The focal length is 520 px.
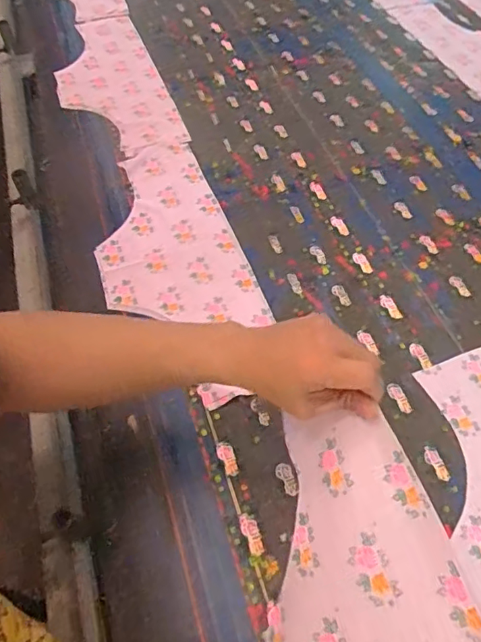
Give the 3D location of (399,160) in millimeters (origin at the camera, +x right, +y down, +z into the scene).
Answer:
(260, -265, 826)

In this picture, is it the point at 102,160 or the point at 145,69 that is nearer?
the point at 102,160

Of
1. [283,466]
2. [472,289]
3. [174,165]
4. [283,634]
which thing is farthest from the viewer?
[174,165]

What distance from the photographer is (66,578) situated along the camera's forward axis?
1.626 ft

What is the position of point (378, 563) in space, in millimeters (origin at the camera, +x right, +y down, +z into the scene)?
(98, 169, 382)

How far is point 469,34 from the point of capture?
1.069 m

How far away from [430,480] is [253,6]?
3.497 feet

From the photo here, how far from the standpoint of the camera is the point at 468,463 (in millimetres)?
549

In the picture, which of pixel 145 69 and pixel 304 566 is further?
pixel 145 69

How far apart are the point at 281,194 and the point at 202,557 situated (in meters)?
0.503

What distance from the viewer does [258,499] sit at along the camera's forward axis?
0.535 meters

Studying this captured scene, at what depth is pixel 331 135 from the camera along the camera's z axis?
86.4cm

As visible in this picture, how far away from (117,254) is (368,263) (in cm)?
34.4

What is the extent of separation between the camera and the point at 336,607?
38.6 centimetres

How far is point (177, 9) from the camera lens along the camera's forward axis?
1.138 meters

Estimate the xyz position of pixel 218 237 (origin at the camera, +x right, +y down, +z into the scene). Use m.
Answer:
(-0.031, -0.121, 0.729)

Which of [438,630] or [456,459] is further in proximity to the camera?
[456,459]

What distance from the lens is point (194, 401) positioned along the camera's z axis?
0.596 meters

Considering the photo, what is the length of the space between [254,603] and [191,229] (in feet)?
1.523

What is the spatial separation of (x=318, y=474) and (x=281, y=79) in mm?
799

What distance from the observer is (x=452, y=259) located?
703 mm

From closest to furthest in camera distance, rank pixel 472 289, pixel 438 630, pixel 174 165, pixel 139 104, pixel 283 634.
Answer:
pixel 438 630
pixel 283 634
pixel 472 289
pixel 174 165
pixel 139 104

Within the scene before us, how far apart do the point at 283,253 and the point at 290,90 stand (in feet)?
1.373
